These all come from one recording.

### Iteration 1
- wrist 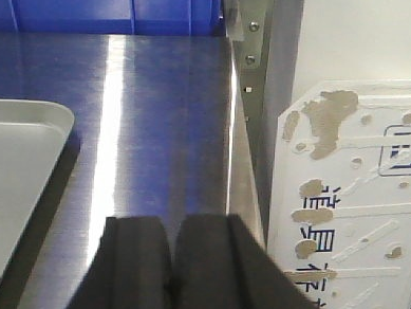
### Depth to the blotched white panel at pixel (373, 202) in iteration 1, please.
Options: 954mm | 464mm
954mm

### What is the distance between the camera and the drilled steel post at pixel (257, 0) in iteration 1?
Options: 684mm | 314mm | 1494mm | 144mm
684mm


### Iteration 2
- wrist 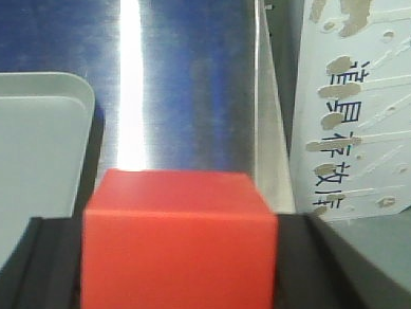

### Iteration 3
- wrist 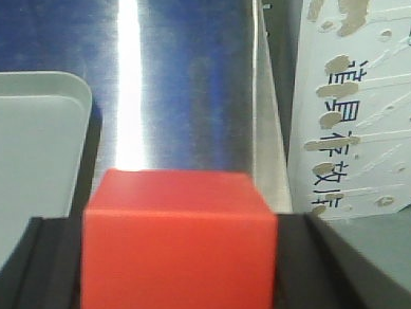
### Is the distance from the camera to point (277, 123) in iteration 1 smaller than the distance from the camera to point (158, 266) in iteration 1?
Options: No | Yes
No

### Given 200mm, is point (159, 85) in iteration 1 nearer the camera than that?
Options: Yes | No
No

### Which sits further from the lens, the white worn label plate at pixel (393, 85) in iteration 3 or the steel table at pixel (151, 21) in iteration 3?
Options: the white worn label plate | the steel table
the white worn label plate

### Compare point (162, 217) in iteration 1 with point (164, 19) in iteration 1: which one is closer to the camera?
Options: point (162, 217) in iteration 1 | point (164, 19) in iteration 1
point (162, 217) in iteration 1

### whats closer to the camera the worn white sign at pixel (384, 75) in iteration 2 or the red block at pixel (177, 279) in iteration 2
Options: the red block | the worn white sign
the red block

